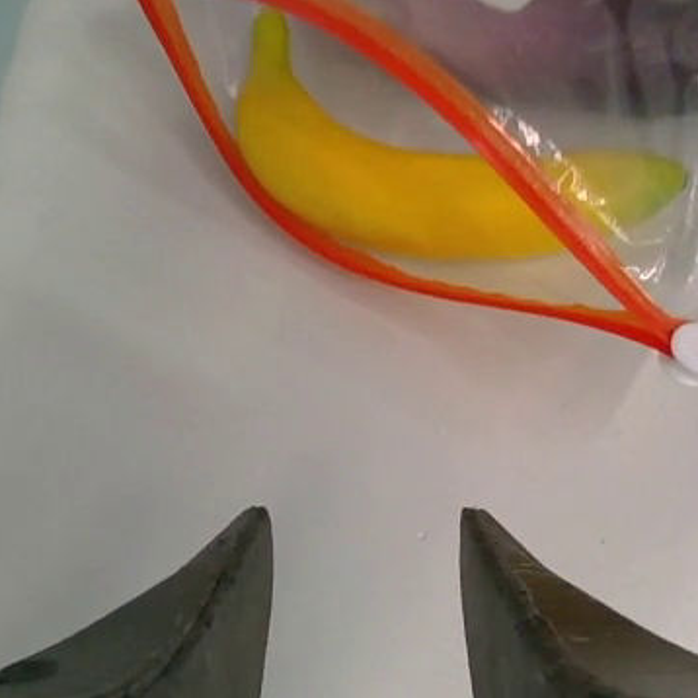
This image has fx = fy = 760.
how much to nudge the hand left or right for the yellow banana
Answer in centimetres. No need to be exact. Write numbers in words.
Right: two centimetres.
How far to go forward till I'm level with the yellow banana, in centimetres? No need to be exact. Write numbers in words.
Thirteen centimetres.
